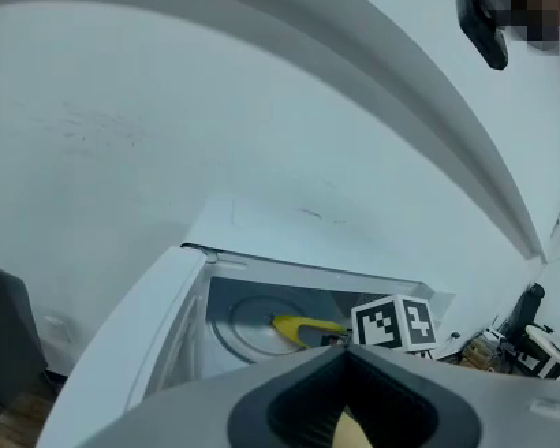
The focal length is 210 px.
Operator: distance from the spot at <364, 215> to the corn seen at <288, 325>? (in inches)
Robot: 18 in.
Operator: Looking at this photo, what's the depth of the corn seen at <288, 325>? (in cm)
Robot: 36 cm.
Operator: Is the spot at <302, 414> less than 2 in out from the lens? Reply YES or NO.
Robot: NO.
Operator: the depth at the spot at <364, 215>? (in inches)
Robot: 26 in.
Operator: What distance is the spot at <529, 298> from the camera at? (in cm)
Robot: 122 cm.
